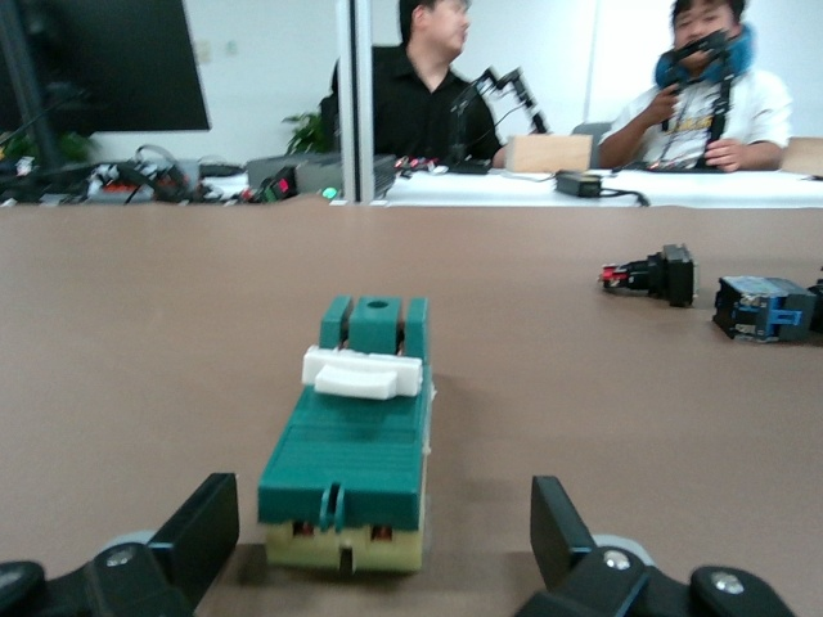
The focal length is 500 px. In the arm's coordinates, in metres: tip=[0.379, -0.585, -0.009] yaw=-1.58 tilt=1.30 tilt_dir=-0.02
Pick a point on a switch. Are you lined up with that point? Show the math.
Switch: at (351, 455)
Where the gripper would land if lowered vertically: (384, 502)
Offset right in the picture ≈ -0.008 m
Offset up in the picture ≈ -0.014 m, ignoring height (the point only appears above the landing spot because of the viewpoint)
Picture right, in the arm's axes = (cos(yaw), sin(yaw)) = (cos(-1.58), sin(-1.58)) = (-0.009, -1.000)
Picture up, in the arm's axes = (-sin(yaw), cos(yaw)) = (1.000, -0.009)
Move = offset right * picture right + offset up * picture up = -0.008 * (-0.009, -1.000) + (-0.014) * (1.000, -0.009) = (-0.014, 0.008) m
Target = tip + move = (0.379, -0.585) + (-0.014, 0.008) = (0.365, -0.577) m
Length of the move = sqrt((-0.014)^2 + 0.008^2) = 0.016 m
Lined up (within 0.02 m)? 0.016 < 0.02, so yes
